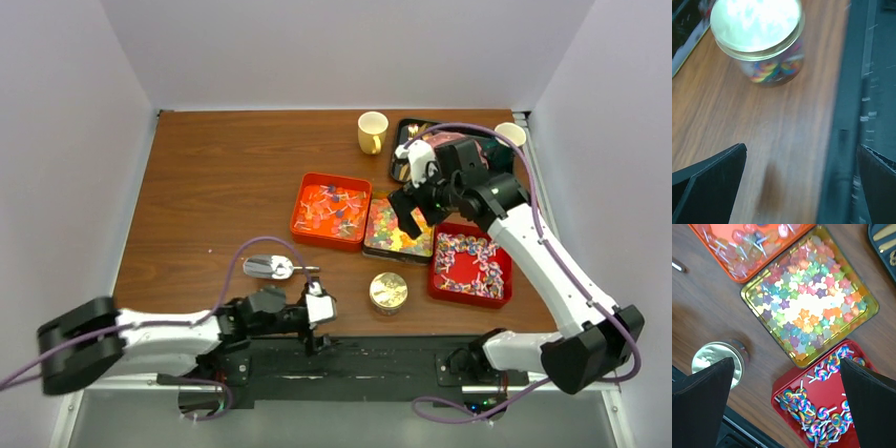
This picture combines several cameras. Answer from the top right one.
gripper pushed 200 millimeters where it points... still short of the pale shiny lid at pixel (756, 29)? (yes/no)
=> No.
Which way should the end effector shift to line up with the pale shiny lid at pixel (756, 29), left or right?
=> left
